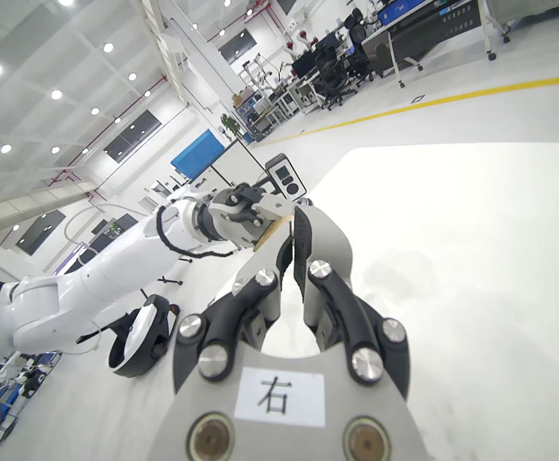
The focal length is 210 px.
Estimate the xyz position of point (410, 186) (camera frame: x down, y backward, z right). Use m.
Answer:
(-0.059, -0.368, 0.224)

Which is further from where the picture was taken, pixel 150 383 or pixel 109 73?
pixel 109 73

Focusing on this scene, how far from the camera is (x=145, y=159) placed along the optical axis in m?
5.998

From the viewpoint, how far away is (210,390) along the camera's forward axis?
0.184 feet

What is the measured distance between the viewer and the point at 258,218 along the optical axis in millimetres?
203

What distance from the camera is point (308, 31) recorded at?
5645mm

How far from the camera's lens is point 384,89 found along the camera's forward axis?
10.075 ft

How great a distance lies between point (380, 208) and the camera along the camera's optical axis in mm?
381

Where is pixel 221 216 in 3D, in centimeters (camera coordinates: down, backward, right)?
(-0.3, -22.7, -6.9)

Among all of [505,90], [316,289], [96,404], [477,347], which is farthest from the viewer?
[96,404]

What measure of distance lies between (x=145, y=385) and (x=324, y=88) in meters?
5.425

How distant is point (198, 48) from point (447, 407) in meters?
6.620

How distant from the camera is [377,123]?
2.442 meters

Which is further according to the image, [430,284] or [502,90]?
[502,90]

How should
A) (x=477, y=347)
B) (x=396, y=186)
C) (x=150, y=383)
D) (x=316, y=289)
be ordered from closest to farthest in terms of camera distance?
(x=316, y=289)
(x=477, y=347)
(x=396, y=186)
(x=150, y=383)

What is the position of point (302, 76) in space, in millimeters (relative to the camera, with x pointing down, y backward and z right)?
(-3283, -4663, 409)

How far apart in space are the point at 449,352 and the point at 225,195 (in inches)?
10.76

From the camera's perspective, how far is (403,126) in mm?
2001

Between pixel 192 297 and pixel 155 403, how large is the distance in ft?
3.229

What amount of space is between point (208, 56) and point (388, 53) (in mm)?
4128

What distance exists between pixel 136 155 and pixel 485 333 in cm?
762.1

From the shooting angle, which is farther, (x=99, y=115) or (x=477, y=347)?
(x=99, y=115)

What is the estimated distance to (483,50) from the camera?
1.942 meters
